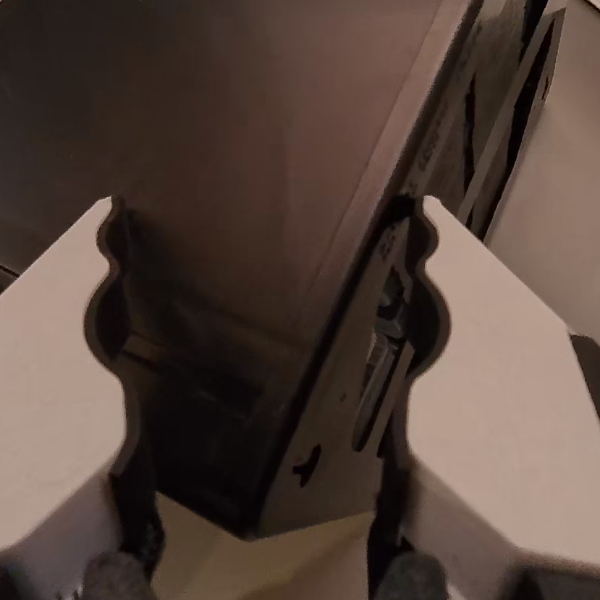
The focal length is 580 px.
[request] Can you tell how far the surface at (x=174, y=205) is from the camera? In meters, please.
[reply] ~0.141 m
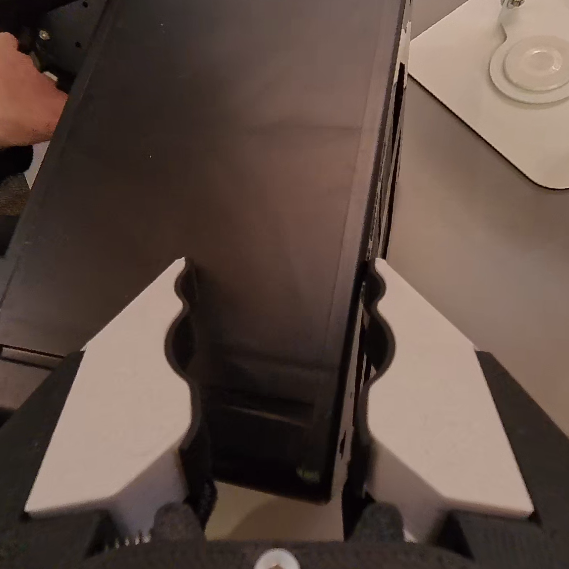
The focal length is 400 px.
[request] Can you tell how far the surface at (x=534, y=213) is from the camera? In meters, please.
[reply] ~0.347 m
